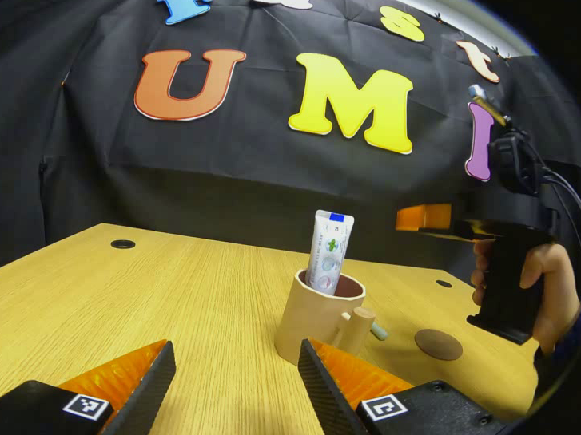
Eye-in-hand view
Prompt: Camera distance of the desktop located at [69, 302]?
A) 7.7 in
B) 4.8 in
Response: A)

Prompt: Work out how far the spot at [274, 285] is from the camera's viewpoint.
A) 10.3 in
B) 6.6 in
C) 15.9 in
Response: C)

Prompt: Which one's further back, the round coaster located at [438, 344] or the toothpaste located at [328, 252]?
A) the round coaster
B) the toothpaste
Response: A)

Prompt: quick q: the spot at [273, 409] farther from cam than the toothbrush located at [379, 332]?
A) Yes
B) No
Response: B)

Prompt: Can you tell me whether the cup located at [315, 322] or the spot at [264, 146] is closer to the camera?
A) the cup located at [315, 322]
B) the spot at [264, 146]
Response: A)

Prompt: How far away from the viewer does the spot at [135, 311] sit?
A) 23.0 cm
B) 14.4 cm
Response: A)

